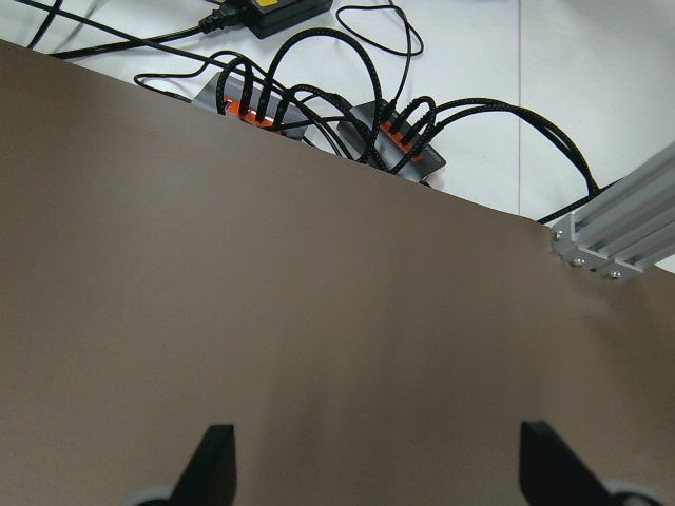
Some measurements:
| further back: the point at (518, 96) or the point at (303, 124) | the point at (518, 96) |
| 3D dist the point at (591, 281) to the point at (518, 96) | 300 mm |
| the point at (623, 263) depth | 378 mm |
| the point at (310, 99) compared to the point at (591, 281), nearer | the point at (591, 281) |
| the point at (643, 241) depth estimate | 352 mm |
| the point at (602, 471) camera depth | 320 mm |
